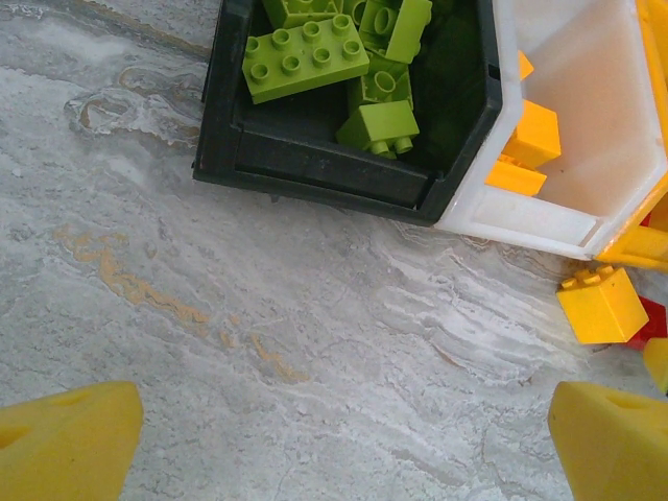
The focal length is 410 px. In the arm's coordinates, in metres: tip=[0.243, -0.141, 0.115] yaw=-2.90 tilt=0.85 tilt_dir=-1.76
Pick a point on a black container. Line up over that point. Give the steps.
Black container: pixel (313, 172)
Where the gripper would land: (246, 392)
Offset right in the image ≈ 0.014 m
Offset up in the image ≈ 0.092 m
Image right, in the arm's axes = (cos(yaw), sin(yaw)) = (cos(-2.90), sin(-2.90)) = (-0.971, -0.239)
Image up, in the arm's axes = (-sin(yaw), cos(yaw)) = (0.239, -0.971)
Move = offset right × image right + offset up × image up = 0.014 × (-0.971, -0.239) + 0.092 × (0.239, -0.971) = (0.008, -0.093) m
Target = tip + move = (0.243, -0.141) + (0.008, -0.093) = (0.251, -0.234) m
Distance to move = √(0.008² + (-0.093)²) = 0.093 m
Lined up already (within 0.02 m)? 0.093 ≥ 0.02, so no
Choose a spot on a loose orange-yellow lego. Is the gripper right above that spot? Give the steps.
Loose orange-yellow lego: pixel (601, 304)
Where the gripper would land: (246, 392)
Offset right in the image ≈ 0.211 m
Offset up in the image ≈ 0.050 m
Image right, in the arm's axes = (cos(yaw), sin(yaw)) = (cos(-2.90), sin(-2.90)) = (-0.971, -0.239)
Image up, in the arm's axes = (-sin(yaw), cos(yaw)) = (0.239, -0.971)
Move = offset right × image right + offset up × image up = 0.211 × (-0.971, -0.239) + 0.050 × (0.239, -0.971) = (-0.193, -0.099) m
Target = tip + move = (0.243, -0.141) + (-0.193, -0.099) = (0.050, -0.240) m
Distance to move = √((-0.193)² + (-0.099)²) = 0.217 m
Lined up (within 0.02 m)? 0.217 ≥ 0.02, so no
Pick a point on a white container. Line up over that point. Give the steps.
White container: pixel (543, 224)
Where the gripper would land: (246, 392)
Offset right in the image ≈ 0.153 m
Offset up in the image ≈ 0.089 m
Image right, in the arm's axes = (cos(yaw), sin(yaw)) = (cos(-2.90), sin(-2.90)) = (-0.971, -0.239)
Image up, in the arm's axes = (-sin(yaw), cos(yaw)) = (0.239, -0.971)
Move = offset right × image right + offset up × image up = 0.153 × (-0.971, -0.239) + 0.089 × (0.239, -0.971) = (-0.127, -0.123) m
Target = tip + move = (0.243, -0.141) + (-0.127, -0.123) = (0.116, -0.264) m
Distance to move = √((-0.127)² + (-0.123)²) = 0.177 m
Lined up already (within 0.02 m)? 0.177 ≥ 0.02, so no
